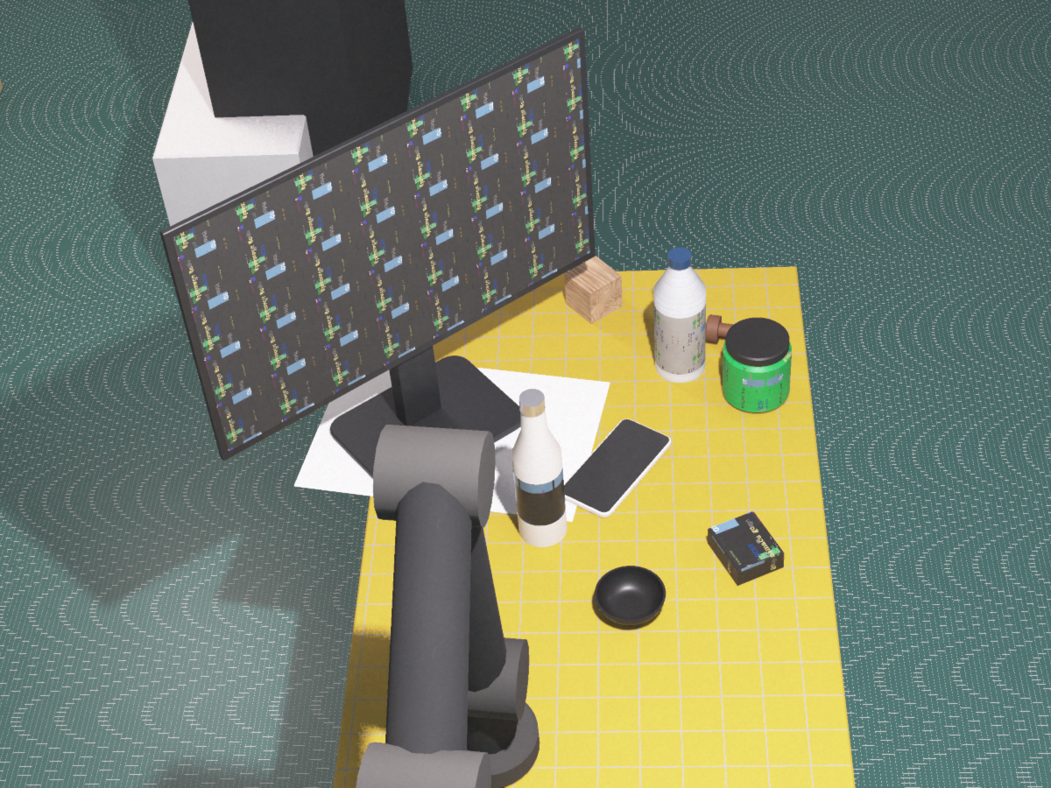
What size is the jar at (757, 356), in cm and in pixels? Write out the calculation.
True size: about 12.3 cm
Edge pixels: (757, 317), (757, 411)
Size in the image = 411 - 317 = 94 px
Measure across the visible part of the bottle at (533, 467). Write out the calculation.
True size: about 5.8 cm
Edge pixels: (513, 469), (562, 465)
Size in the image = sqrt((562 - 513)^2 + (469 - 465)^2) = 49 px
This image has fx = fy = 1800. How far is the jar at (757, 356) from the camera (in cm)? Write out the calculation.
Distance = focal length * true size / size in the image = 1800 * 12.3 / 94 = 235.5 cm
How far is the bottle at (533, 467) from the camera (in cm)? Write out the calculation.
Distance = focal length * true size / size in the image = 1800 * 5.8 / 49 = 213.1 cm
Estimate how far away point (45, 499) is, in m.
3.218
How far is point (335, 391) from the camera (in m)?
2.227
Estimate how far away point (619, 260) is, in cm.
358.0
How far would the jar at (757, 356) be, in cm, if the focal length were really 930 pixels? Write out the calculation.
Distance = focal length * true size / size in the image = 930 * 12.3 / 94 = 121.7 cm
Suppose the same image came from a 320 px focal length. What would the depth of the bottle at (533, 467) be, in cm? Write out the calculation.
Distance = focal length * true size / size in the image = 320 * 5.8 / 49 = 37.9 cm
